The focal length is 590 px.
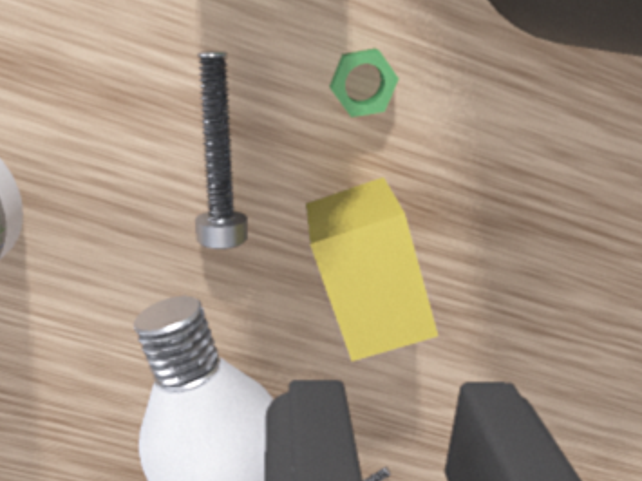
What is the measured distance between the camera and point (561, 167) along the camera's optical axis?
0.729 feet

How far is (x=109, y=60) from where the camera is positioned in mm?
198

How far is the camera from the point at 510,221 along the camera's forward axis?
9.00 inches

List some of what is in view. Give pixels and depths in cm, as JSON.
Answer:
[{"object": "nut", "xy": [382, 91], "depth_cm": 19.9}, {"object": "bulb", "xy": [198, 416], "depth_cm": 19.8}, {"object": "block", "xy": [369, 268], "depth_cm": 18.7}, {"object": "bolt", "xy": [217, 156], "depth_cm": 19.9}]

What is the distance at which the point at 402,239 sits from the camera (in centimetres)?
18.4

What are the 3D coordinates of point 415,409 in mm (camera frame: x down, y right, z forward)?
(76, 41, 259)

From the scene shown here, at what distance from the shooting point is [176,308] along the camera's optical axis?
0.204 m

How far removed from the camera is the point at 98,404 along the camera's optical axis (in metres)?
0.248

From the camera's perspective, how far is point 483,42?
205 mm

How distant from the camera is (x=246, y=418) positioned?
0.674ft
